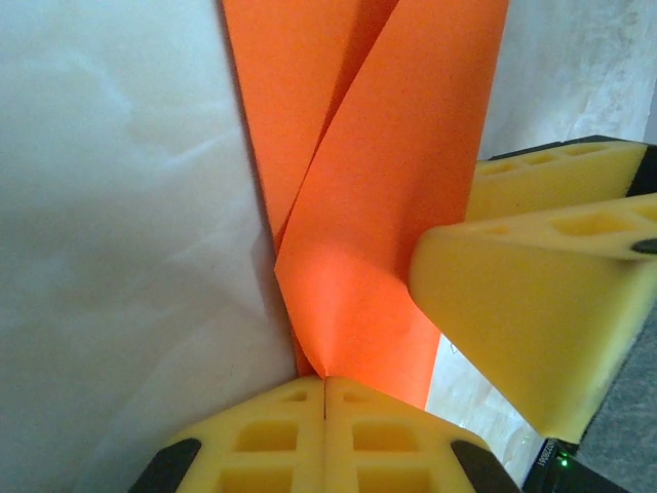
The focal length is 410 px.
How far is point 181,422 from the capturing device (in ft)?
0.233

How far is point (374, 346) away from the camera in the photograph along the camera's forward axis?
0.093 meters

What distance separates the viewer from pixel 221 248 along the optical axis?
70 millimetres

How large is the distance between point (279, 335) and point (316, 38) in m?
0.057

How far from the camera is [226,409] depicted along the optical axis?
3.07 inches

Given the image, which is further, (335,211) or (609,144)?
(609,144)

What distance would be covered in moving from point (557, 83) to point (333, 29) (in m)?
0.160

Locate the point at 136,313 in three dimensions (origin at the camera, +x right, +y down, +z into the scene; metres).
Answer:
(-0.028, 0.010, 0.061)

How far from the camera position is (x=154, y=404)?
0.066 metres

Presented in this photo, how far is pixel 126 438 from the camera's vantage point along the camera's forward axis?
2.52 inches

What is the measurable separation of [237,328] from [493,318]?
4.6 cm

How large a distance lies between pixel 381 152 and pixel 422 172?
0.010m

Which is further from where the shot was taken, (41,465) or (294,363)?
(294,363)

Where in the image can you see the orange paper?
[390, 206]

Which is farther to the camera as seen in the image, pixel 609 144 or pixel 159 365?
pixel 609 144

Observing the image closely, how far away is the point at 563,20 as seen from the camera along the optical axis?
6.71 inches

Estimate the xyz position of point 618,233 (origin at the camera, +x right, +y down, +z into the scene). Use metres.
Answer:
(0.046, -0.003, 0.062)

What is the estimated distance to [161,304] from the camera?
0.209 ft
